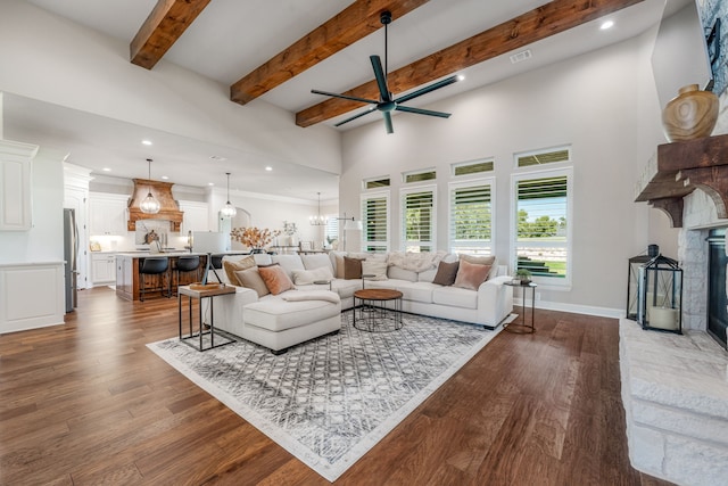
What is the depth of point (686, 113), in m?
1.55
